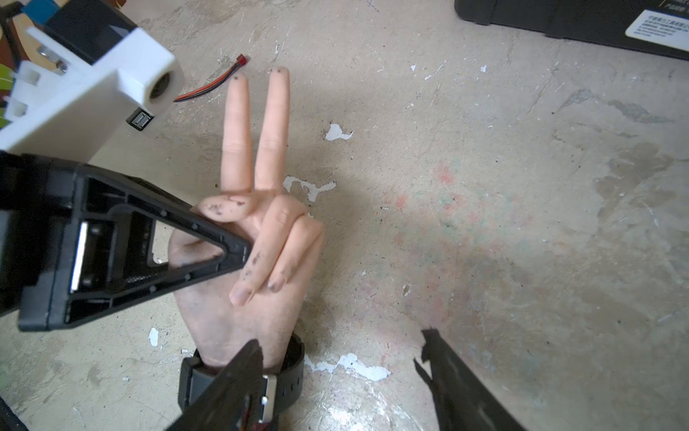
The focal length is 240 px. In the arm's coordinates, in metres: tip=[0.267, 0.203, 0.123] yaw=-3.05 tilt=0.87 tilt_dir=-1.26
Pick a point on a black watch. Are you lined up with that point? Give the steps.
Black watch: pixel (281, 389)
Going straight down, the gripper lands at: (377, 335)
Gap right in the image ≈ -0.059 m
Gap up in the image ≈ -0.031 m
Image right, in the arm's axes = (cos(yaw), sin(yaw)) = (cos(-3.05), sin(-3.05)) = (-0.996, -0.091)
Image up, in the arm's axes = (-sin(yaw), cos(yaw)) = (0.091, -0.996)
Move = gap right × image right + gap up × image up = -0.059 × (-0.996, -0.091) + (-0.031) × (0.091, -0.996) = (0.056, 0.036) m
Target = tip + move = (0.267, 0.203) + (0.056, 0.036) = (0.323, 0.239) m
Length of the move = √(0.056² + 0.036²) = 0.067 m
Lined up (within 0.02 m)? 0.067 ≥ 0.02, so no
